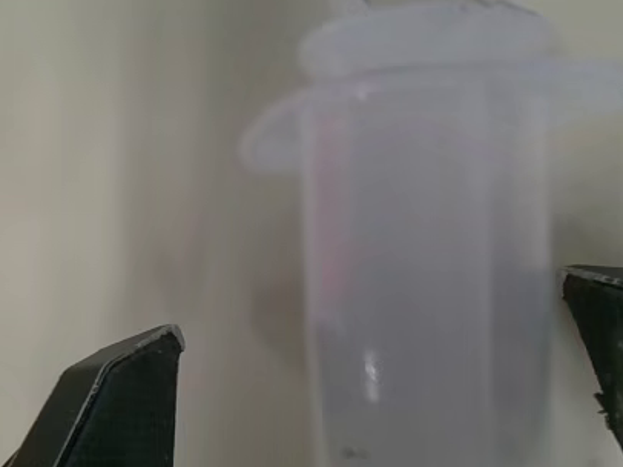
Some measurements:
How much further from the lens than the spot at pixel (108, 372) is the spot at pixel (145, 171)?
About 50 millimetres
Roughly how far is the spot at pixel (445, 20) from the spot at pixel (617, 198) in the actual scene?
About 43 millimetres
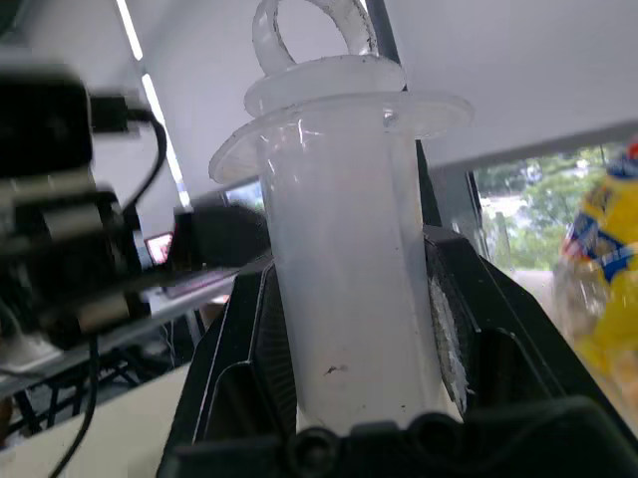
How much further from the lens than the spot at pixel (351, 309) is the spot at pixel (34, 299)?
About 70 millimetres
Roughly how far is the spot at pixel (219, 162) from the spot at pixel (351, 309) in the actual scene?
About 45 millimetres
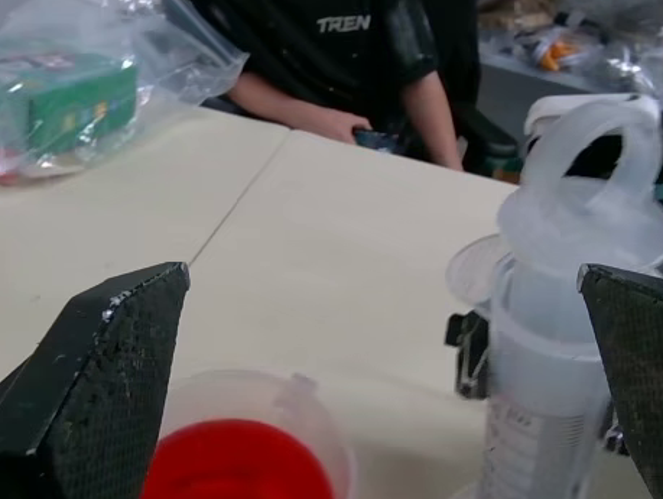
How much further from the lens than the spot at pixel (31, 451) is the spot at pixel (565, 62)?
About 1386 millimetres
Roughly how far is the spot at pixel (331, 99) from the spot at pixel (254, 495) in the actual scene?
About 833 millimetres
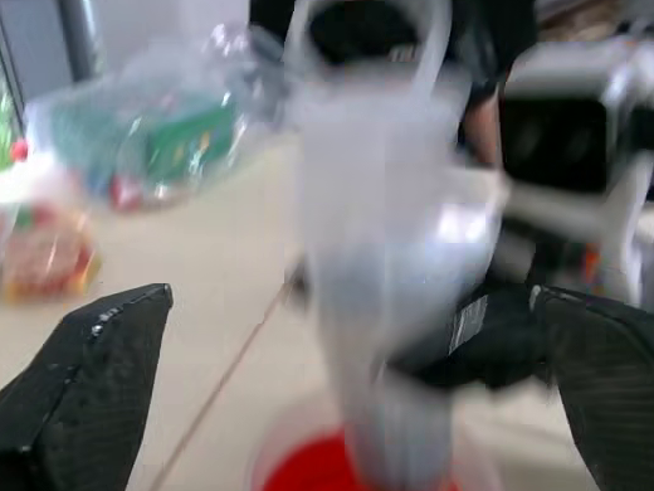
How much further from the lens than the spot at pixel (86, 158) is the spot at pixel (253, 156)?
About 111 millimetres
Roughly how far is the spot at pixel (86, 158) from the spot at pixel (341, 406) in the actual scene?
About 467 millimetres
